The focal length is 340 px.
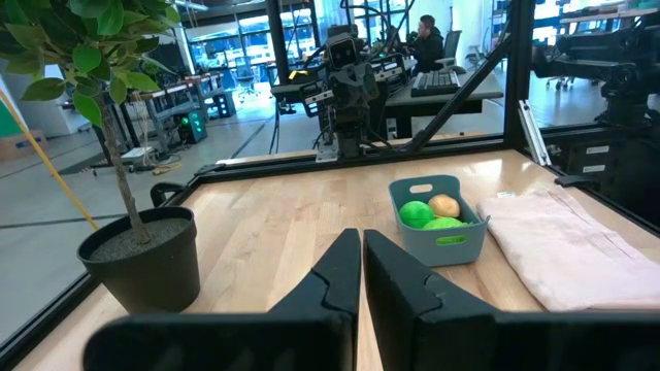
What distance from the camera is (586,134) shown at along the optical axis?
690mm

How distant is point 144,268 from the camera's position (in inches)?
13.06

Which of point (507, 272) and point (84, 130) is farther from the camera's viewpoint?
point (84, 130)

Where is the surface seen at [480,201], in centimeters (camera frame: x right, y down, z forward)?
(21.8, 1.8, 49.2)

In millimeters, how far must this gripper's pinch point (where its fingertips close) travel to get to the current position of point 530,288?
299

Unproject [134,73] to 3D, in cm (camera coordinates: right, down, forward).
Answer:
(-21.1, -12.3, 35.2)

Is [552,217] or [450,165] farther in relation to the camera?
[450,165]

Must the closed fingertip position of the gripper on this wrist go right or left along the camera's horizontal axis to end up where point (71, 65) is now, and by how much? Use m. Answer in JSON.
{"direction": "left", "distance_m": 0.225}

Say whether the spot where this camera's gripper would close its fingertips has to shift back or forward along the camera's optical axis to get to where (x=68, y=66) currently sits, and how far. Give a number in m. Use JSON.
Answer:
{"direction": "forward", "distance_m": 0.163}

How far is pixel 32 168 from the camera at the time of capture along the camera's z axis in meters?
4.731

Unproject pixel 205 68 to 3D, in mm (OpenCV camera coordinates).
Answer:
(-1677, -1594, 4395)

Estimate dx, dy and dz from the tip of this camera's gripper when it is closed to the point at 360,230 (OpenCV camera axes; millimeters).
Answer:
(31, 42, 386)

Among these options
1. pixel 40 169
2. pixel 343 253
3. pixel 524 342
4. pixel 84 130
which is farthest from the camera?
pixel 84 130

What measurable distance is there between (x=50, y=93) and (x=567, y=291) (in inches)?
19.00

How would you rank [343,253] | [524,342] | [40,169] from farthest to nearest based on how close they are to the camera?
[40,169]
[343,253]
[524,342]

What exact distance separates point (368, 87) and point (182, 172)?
3.151 metres

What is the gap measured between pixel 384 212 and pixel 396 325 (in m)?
0.469

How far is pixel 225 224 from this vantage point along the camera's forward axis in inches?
22.55

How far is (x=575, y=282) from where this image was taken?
1.019ft

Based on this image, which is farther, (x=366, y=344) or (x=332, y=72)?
(x=332, y=72)

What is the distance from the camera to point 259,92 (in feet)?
14.944

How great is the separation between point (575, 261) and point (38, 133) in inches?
260.27

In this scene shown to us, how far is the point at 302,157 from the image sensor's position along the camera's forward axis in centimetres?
81.0

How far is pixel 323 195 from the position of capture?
62.6 centimetres

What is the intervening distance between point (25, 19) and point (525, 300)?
1.587ft

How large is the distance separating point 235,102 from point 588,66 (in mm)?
4521

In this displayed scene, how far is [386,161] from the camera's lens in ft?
2.428
